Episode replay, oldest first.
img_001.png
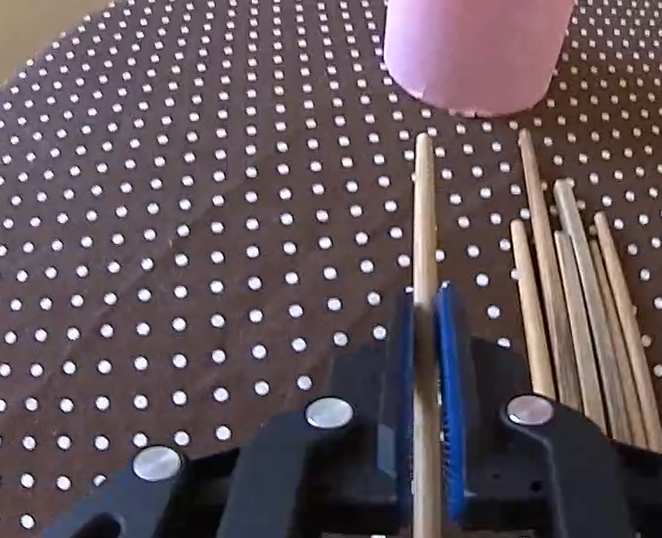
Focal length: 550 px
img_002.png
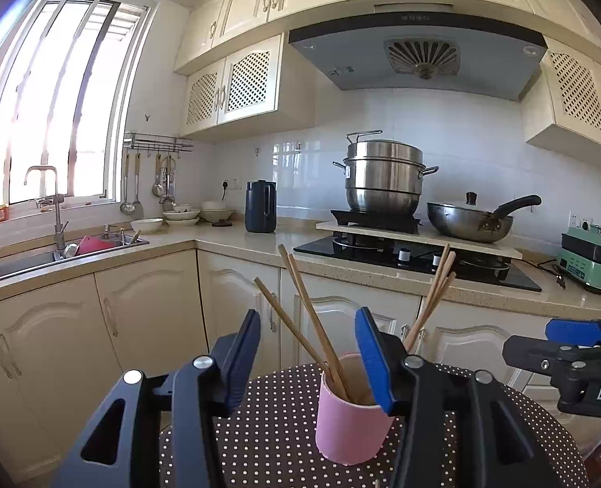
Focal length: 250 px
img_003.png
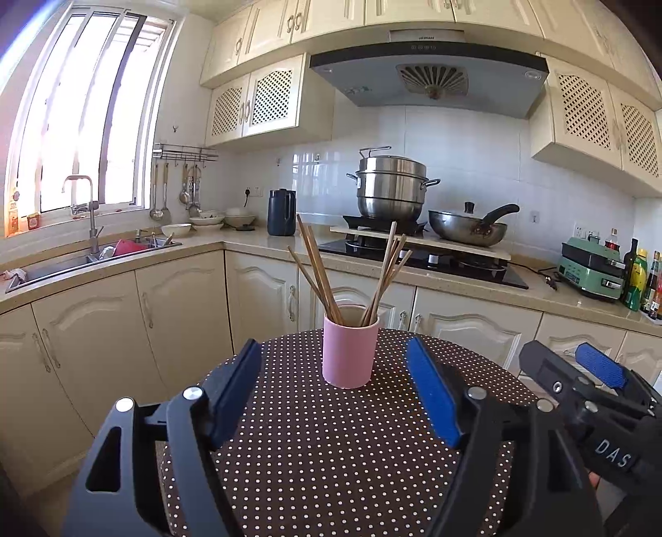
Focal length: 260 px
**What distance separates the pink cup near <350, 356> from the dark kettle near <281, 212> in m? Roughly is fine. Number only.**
0.98

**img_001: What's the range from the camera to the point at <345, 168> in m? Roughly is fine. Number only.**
0.20

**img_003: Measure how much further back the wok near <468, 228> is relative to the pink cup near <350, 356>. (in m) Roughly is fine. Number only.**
0.40

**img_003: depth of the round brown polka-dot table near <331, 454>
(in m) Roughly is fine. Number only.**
0.25

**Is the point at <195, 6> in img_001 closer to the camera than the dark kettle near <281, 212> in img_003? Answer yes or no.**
yes

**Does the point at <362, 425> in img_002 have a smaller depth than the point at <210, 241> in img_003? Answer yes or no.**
yes

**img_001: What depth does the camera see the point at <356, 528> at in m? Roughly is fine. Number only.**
0.08

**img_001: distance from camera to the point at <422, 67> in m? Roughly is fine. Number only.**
0.22

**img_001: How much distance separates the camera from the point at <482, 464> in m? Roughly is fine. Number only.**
0.08

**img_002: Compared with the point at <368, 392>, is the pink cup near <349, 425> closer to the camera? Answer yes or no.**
yes

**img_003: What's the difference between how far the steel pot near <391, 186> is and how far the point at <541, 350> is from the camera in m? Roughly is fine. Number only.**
0.76

